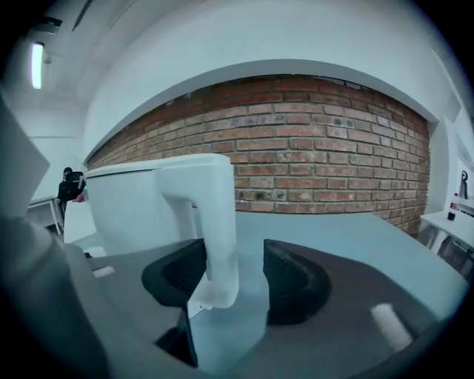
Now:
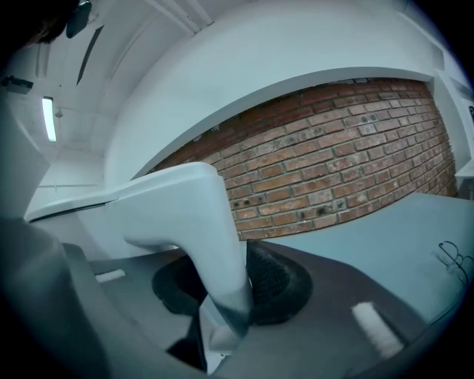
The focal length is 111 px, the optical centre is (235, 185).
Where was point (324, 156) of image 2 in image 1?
[277, 144]
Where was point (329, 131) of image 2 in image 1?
[291, 121]
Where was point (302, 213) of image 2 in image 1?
[241, 193]
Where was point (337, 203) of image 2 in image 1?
[277, 192]
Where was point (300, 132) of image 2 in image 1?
[261, 115]
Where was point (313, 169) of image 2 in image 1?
[262, 154]
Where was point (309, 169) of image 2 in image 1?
[258, 153]
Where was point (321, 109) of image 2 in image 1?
[292, 98]
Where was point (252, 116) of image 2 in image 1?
[222, 91]
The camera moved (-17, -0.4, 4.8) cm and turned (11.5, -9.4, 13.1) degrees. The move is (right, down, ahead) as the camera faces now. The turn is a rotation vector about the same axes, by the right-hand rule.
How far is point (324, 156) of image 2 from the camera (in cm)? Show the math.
Same point in image 1: (277, 144)
Lens distortion: too large to triangulate
Depth by eye ≈ 41.3 cm
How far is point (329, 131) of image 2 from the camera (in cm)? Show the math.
Same point in image 1: (291, 121)
Lens distortion: too large to triangulate
Depth by eye ≈ 39.5 cm
